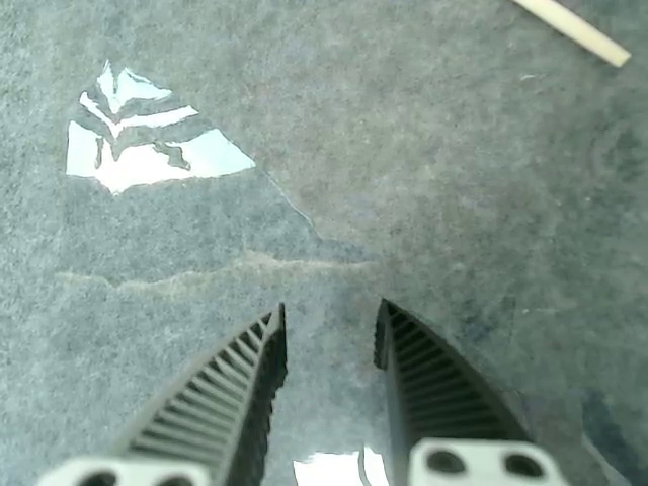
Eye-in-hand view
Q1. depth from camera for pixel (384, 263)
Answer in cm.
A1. That's 14.3cm.

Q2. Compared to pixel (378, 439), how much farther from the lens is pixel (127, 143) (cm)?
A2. Something like 4.3cm.

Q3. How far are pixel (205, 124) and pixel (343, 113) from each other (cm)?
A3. Somewhere around 5.3cm.

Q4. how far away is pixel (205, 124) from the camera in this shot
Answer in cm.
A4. That's 17.0cm.

